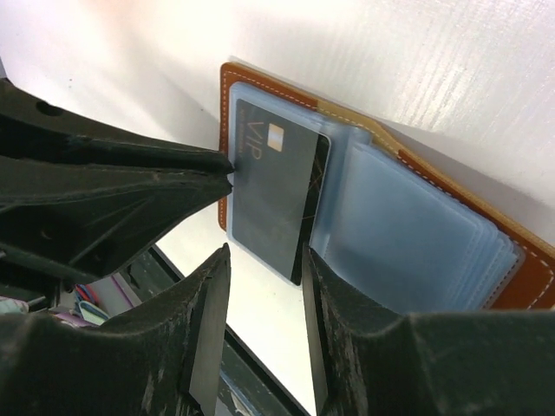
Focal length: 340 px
Compare the depth of the spot at pixel (337, 371) and the spot at pixel (11, 235). Which is farther? Answer in a sentence.
Answer: The spot at pixel (11, 235) is deeper.
Compare the depth of the spot at pixel (277, 129) and the spot at pixel (221, 81). Which is farther? Answer in a sentence.
Answer: The spot at pixel (221, 81) is deeper.
what is distance of the spot at pixel (450, 181) to the camera
Tell me briefly.
Answer: 11.1 centimeters, roughly.
